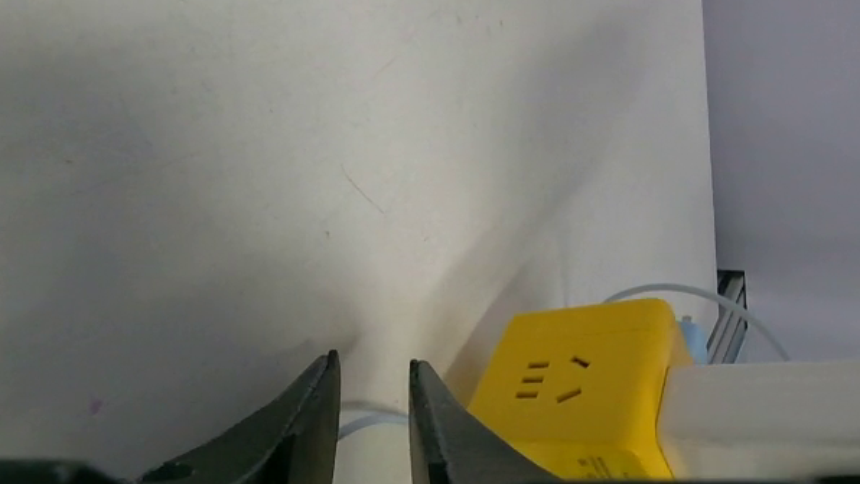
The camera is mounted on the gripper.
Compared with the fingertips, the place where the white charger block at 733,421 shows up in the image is lower.
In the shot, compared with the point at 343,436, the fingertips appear higher.
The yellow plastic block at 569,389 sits 5.9 centimetres from the gripper's fingertips.
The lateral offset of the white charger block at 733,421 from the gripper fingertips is 9.0 centimetres right.
